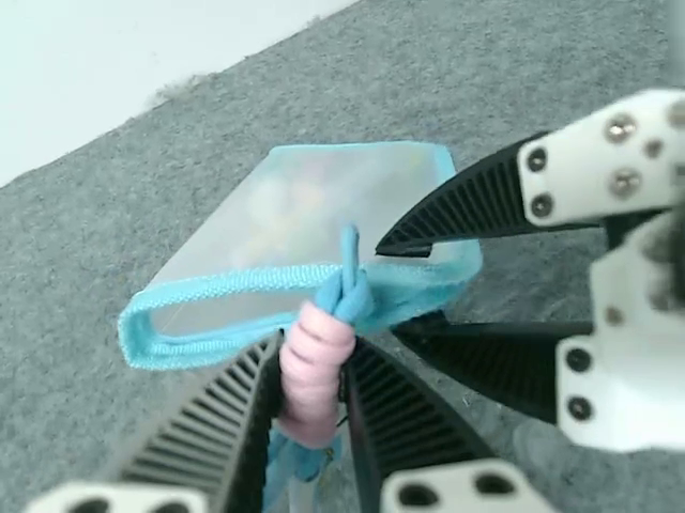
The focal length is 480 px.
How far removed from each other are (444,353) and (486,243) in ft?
0.383

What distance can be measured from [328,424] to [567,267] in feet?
0.583

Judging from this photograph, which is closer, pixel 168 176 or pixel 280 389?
pixel 280 389

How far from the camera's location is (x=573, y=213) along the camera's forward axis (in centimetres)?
11.6

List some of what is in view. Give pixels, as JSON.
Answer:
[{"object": "blue cord knot", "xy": [346, 295]}]

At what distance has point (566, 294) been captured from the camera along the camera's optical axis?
0.238m

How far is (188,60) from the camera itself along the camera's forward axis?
0.435 metres

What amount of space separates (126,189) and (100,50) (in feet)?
0.459

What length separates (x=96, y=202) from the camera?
370 millimetres

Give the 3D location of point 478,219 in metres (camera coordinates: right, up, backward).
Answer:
(0.041, 0.012, -0.144)

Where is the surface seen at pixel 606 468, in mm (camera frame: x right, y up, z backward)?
(109, -86, -198)

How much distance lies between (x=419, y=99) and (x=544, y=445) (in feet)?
0.758

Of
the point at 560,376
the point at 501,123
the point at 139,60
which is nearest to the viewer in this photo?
the point at 560,376

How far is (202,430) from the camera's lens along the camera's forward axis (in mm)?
88

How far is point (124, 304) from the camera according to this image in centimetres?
30.9

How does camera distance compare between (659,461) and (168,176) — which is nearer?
(659,461)

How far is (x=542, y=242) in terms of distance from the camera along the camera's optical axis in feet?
0.839

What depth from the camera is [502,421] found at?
217 millimetres
